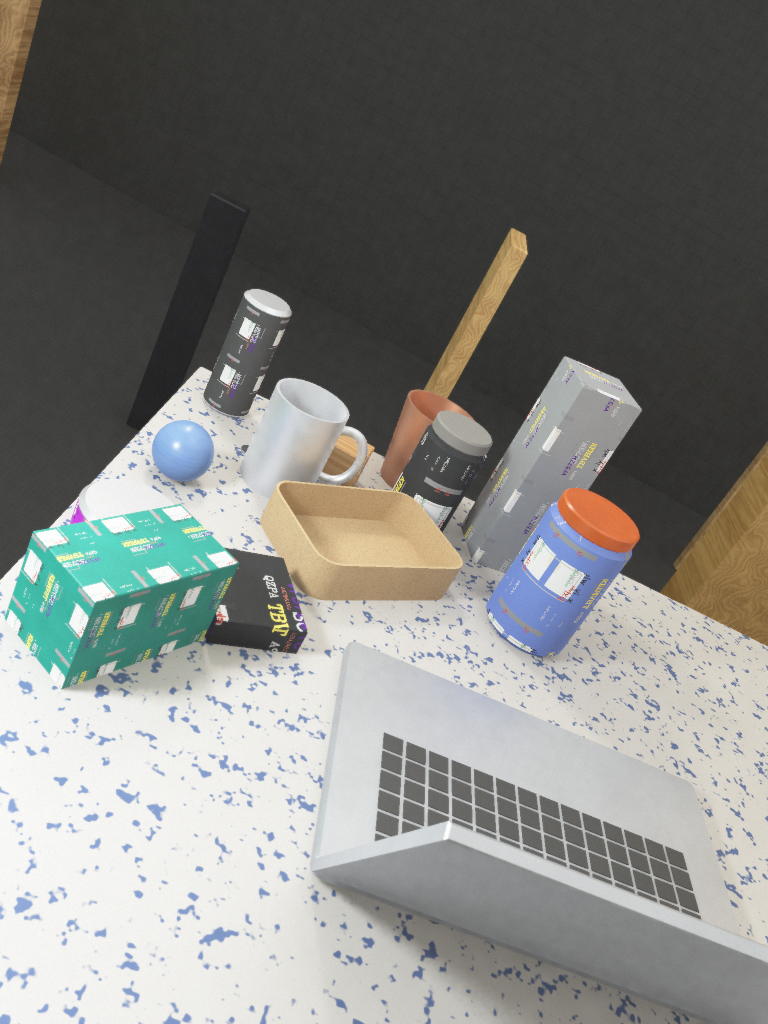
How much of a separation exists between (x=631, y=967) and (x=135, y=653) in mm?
369

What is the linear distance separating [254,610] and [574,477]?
390mm

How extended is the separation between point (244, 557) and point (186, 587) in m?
0.136

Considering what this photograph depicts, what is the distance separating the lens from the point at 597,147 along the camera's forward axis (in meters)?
3.643

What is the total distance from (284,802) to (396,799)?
8.0 cm

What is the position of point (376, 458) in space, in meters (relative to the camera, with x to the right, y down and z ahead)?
(-0.009, -0.064, 1.085)

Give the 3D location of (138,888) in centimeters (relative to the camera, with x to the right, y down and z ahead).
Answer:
(-13.6, 20.9, 50.6)

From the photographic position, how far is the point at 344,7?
3.646 meters

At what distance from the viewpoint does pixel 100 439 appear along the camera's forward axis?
244.4 cm

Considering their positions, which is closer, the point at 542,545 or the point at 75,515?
the point at 75,515

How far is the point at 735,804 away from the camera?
2.744ft

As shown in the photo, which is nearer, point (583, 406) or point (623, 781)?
point (623, 781)

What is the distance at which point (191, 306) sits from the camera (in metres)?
2.380

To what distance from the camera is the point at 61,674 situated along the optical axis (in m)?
0.590

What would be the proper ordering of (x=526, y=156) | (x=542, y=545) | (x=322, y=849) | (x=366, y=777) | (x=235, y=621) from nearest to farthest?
(x=322, y=849) < (x=366, y=777) < (x=235, y=621) < (x=542, y=545) < (x=526, y=156)

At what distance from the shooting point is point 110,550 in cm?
60.2

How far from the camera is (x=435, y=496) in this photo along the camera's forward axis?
3.098 ft
